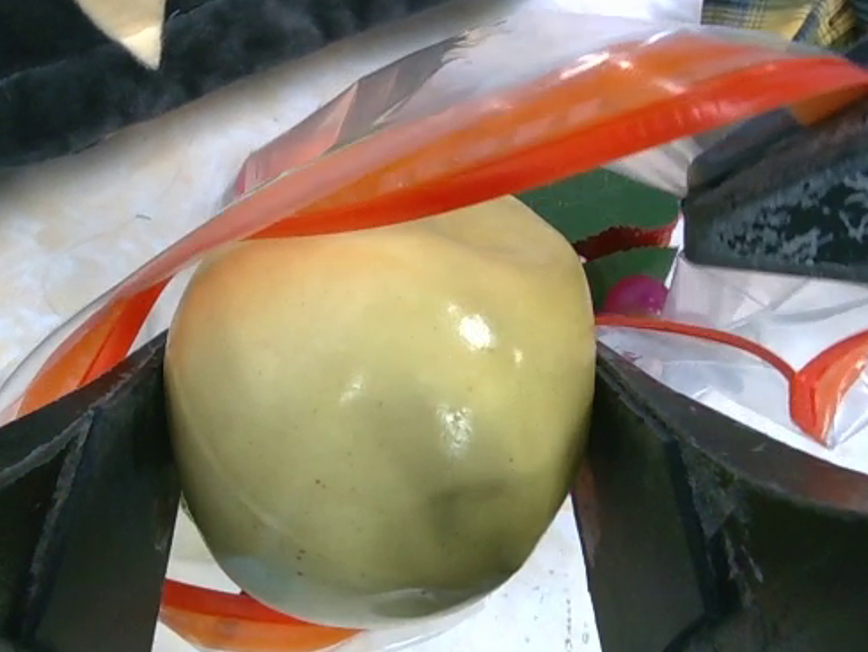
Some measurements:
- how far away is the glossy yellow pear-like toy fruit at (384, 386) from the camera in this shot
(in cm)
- 9.4 centimeters, roughly.
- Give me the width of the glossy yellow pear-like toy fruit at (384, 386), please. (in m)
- Maybe 0.066 meters.
